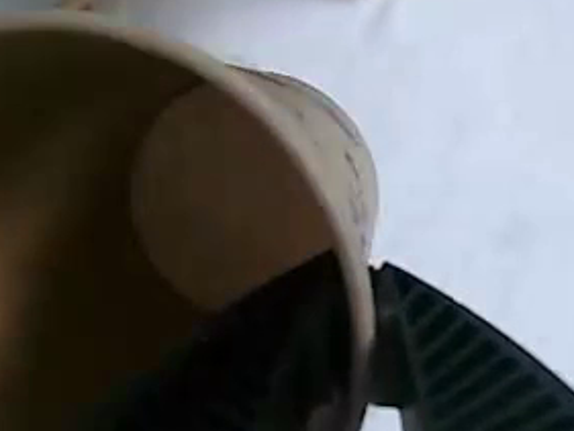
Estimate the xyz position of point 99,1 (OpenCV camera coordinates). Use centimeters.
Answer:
(-5.3, -6.2, 27.2)

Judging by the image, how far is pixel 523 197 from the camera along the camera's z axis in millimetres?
292

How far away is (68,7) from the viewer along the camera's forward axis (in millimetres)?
269

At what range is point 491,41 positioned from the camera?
287 millimetres

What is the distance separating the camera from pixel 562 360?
0.975 feet

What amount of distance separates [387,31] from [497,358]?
188 mm

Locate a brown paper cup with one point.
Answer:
[62,264]

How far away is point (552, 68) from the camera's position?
29.0 centimetres

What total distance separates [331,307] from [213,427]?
31 mm

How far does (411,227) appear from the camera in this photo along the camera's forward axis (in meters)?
0.288

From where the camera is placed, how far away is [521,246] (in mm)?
293

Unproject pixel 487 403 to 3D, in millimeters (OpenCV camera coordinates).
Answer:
(23, 21, 103)

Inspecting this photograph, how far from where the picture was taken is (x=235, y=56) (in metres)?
0.277
